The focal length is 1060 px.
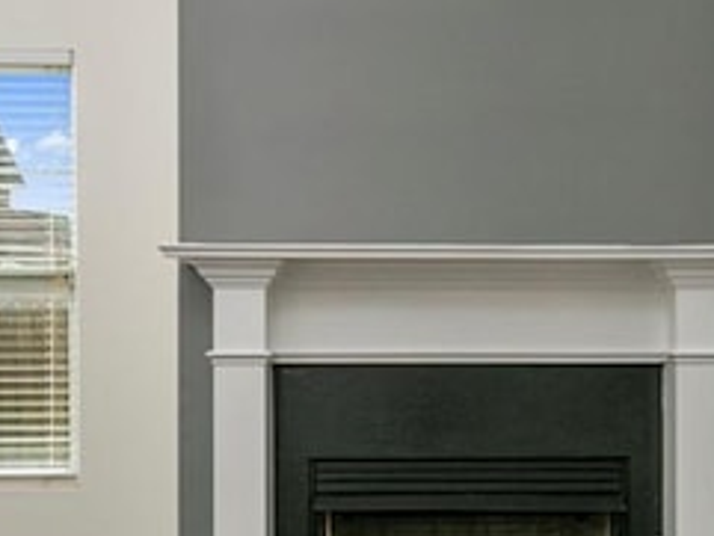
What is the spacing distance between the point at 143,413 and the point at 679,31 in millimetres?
2295

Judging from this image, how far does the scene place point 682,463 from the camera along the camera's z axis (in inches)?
119

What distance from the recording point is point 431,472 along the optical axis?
10.3 feet

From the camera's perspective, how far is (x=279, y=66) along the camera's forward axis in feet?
10.3

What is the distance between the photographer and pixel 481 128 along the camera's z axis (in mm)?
3123

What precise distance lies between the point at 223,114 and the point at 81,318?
3.90 ft

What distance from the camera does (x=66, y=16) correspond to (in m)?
3.94

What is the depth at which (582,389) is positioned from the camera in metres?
3.12

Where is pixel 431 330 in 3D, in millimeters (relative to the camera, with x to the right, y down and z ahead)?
(221, 180, 3096)

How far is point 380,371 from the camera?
10.3 feet

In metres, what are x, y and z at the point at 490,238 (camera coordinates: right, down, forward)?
(0.40, -0.09, 3.12)

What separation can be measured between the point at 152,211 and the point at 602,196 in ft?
5.54

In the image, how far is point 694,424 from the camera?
3.02m

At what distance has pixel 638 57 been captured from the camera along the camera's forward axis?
3.09 metres

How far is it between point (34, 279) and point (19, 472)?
71cm

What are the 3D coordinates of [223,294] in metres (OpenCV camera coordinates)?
(-0.37, 0.07, 3.07)

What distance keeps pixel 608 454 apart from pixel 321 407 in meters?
0.86

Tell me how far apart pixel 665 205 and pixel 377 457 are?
113 cm
